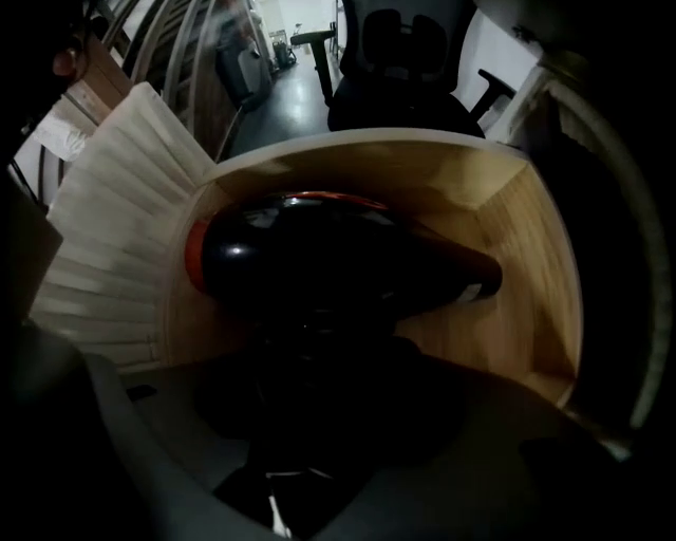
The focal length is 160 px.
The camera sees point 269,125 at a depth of 97.5 cm.
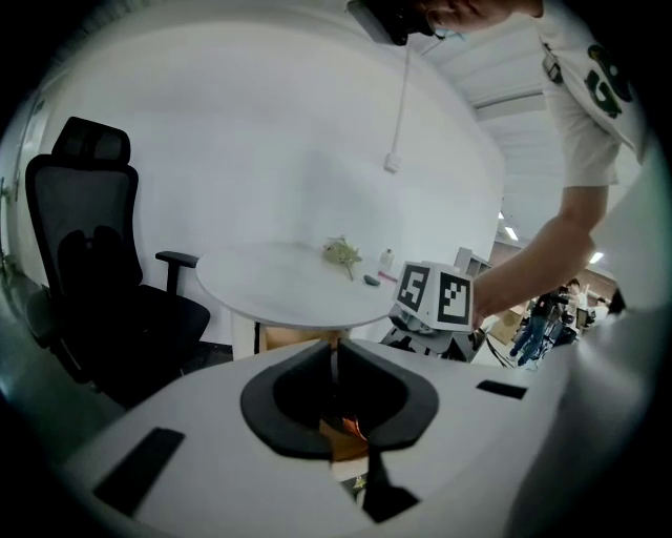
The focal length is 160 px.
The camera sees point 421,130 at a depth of 87.5 cm.
